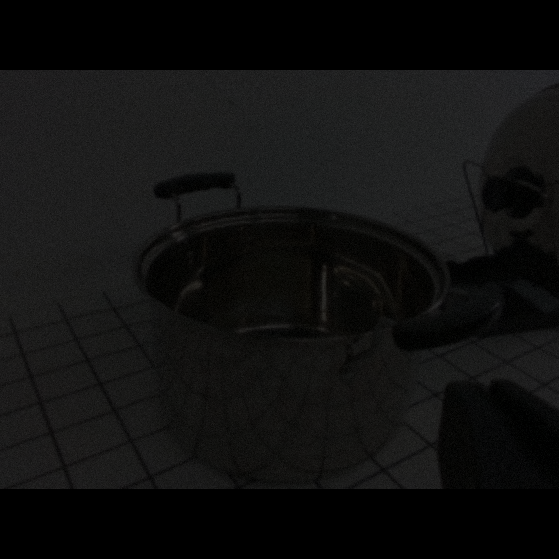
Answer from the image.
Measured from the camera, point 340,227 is 48.1 centimeters away.
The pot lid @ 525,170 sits 55.1 centimeters from the camera.
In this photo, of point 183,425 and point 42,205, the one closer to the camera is point 183,425.
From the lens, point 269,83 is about 62.3 centimeters away.
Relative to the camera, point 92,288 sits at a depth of 59.7 centimeters.
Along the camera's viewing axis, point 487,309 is 27.8 centimeters out.
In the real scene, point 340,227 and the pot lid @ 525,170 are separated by 21.9 centimeters, point to point.
